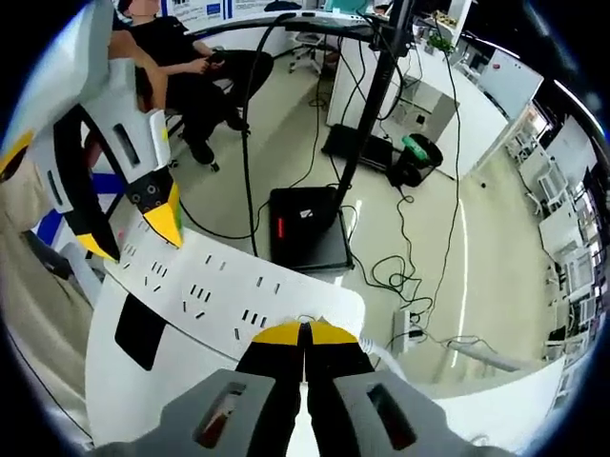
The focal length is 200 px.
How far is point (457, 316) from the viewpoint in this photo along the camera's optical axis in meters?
0.83

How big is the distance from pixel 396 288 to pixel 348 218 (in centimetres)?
44.1

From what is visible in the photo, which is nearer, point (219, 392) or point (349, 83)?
point (219, 392)

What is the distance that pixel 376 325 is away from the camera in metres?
0.81

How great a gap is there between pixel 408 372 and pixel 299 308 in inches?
39.49

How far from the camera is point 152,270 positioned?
0.12 meters

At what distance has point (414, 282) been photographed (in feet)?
2.98

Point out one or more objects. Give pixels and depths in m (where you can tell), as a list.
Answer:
- black box (305, 228): 0.929 m
- chair (312, 41)
- dark stand pole (379, 89): 0.336 m
- power strip (401, 331): 0.730 m

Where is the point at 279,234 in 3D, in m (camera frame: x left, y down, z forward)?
(0.112, 0.015, 0.911)

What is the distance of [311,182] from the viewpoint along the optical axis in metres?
1.14

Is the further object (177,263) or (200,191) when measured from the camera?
(200,191)

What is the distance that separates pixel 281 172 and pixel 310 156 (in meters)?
0.23

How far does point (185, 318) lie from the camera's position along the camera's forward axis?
4.30 inches

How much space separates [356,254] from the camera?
95.9cm

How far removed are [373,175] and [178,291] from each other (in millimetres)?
1282

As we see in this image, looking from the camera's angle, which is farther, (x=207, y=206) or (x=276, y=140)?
(x=276, y=140)

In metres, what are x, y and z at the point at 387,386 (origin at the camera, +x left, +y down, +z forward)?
(-0.027, 0.050, 0.046)

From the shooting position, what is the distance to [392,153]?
123.3 centimetres
